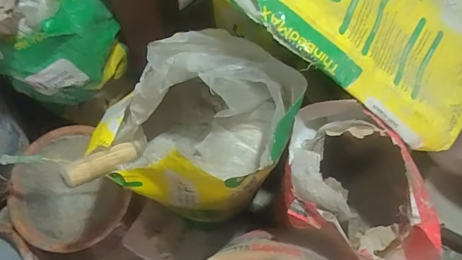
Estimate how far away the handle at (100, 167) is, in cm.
56.2
